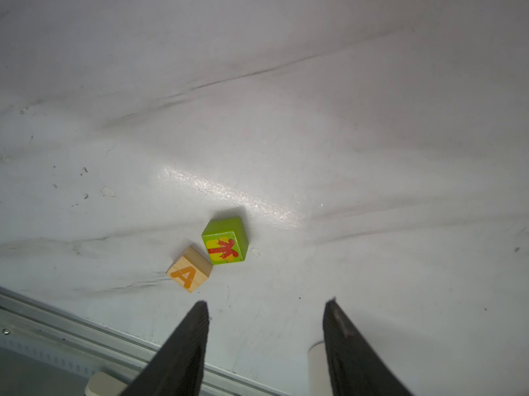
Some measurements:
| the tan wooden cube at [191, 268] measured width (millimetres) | 31 |
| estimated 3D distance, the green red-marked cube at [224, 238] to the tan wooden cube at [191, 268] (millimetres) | 51 |
